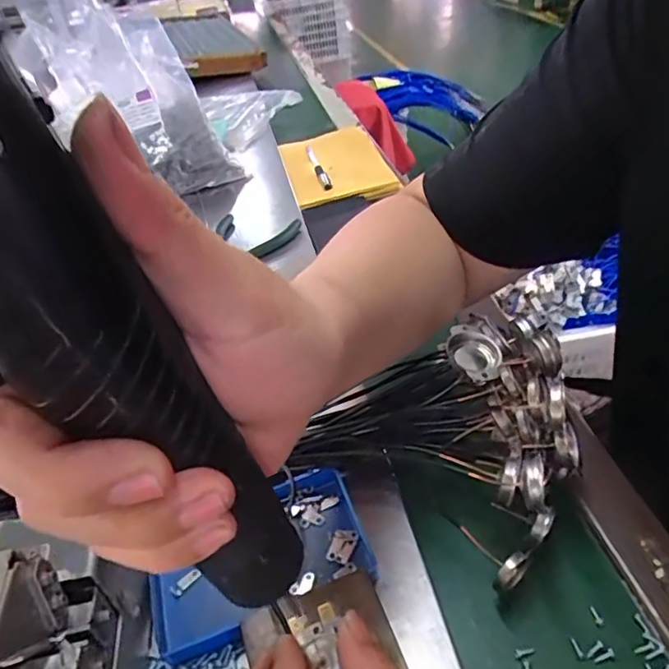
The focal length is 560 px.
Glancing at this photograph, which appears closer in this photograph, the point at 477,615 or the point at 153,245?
the point at 153,245

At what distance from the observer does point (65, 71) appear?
0.730m

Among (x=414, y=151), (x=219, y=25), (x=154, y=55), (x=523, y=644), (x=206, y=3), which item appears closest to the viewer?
(x=523, y=644)

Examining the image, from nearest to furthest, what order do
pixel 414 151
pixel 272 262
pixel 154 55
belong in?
pixel 272 262 → pixel 154 55 → pixel 414 151

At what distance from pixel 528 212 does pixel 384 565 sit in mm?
222

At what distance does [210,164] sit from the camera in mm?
705

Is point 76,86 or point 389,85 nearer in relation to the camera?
point 76,86

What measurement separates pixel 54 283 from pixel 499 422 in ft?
0.794

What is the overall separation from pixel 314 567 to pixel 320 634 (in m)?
0.062

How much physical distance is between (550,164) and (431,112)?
7.888ft

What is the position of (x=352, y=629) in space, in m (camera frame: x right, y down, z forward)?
(0.007, 0.123, 0.232)

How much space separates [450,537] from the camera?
32.6 cm

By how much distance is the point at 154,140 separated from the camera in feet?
2.228

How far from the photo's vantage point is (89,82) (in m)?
0.743

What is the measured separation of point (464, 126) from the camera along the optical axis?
2.621 m

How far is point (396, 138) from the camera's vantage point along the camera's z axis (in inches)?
89.45

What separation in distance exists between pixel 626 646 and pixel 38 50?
36.54 inches

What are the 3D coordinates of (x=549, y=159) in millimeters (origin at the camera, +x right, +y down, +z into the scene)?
(125, -102, 324)

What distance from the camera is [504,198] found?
348 millimetres

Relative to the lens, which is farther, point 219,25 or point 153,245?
point 219,25

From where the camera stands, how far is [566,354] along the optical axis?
1175mm

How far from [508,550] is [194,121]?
2.022 ft

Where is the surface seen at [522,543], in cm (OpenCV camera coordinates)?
(10.4, 11.6, 30.9)
